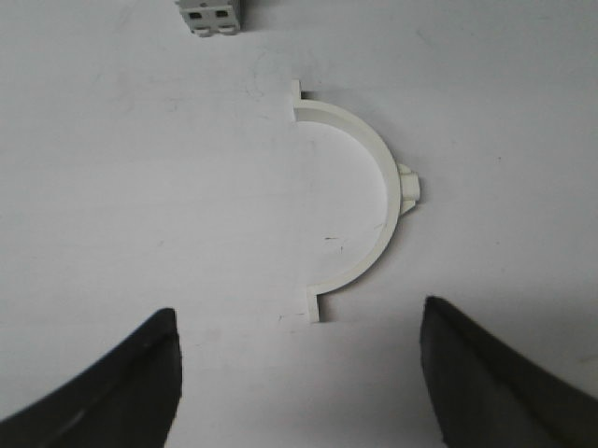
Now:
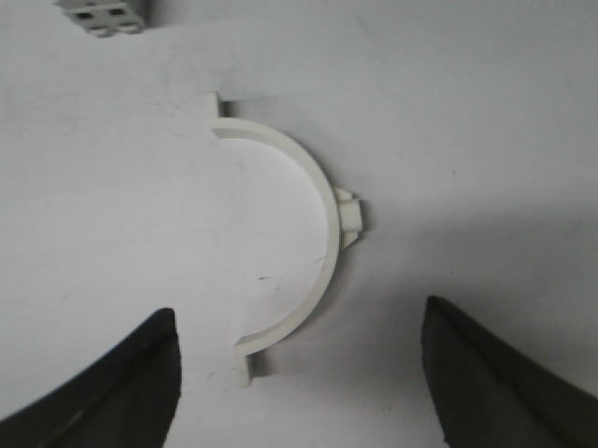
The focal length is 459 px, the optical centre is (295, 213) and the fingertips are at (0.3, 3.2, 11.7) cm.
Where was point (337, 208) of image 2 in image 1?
[399, 179]
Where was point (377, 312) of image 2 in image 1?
[429, 272]
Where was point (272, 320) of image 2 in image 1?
[337, 272]
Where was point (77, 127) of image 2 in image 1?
[177, 106]
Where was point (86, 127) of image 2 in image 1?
[185, 106]
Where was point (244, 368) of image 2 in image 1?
[314, 305]
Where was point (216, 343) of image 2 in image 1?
[286, 290]
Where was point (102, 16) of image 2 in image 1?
[208, 17]
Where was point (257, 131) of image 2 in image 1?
[333, 111]
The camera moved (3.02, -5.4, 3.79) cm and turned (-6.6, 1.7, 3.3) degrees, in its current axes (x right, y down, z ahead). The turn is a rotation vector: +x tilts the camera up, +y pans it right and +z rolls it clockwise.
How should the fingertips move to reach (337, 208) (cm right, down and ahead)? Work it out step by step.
In image 1: (399, 179)
Lens distortion: small
Without the rotation = (399, 179) rotated by (6.6, -1.7, -3.3) degrees = (383, 120)
Parallax in y = 120 - 208 = -88 px
Pixels from centre = 120 - 213 = -93 px
Depth = (focal length * move down - pixels from centre * move ahead) / parallax = (459 * (-5.4) - (-93) * 3.79) / (-88) = (-2478.6 - (-352.47)) / (-88) = -2126.13 / (-88) = 24.2 cm
Right of the camera = (x - centre x) * depth / focal length = (337 - 295) * 24.2 / 459 = 2.2 cm
Down from the camera = (y - centre y) * depth / focal length = (208 - 213) * 24.2 / 459 = -0.3 cm
Offset = (right, down, depth) - fingertips = (2.2, -0.3, 24.2) - (0.3, 3.2, 11.7) = (1.9, -3.5, 12.5) cm
Between the fingers? no
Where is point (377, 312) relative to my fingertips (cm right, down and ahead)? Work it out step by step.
In image 1: (429, 272)
Lens distortion: small
Without the rotation = (429, 272) rotated by (6.6, -1.7, -3.3) degrees = (415, 211)
Parallax in y = 211 - 312 = -101 px
Pixels from centre = 211 - 213 = -2 px
Depth = (focal length * move down - pixels from centre * move ahead) / parallax = (459 * (-5.4) - (-2) * 3.79) / (-101) = (-2478.6 - (-7.58)) / (-101) = -2471.02 / (-101) = 24.5 cm
Right of the camera = (x - centre x) * depth / focal length = (377 - 295) * 24.5 / 459 = 4.4 cm
Down from the camera = (y - centre y) * depth / focal length = (312 - 213) * 24.5 / 459 = 5.3 cm
Offset = (right, down, depth) - fingertips = (4.4, 5.3, 24.5) - (0.3, 3.2, 11.7) = (4.1, 2.1, 12.8) cm
Between the fingers? no
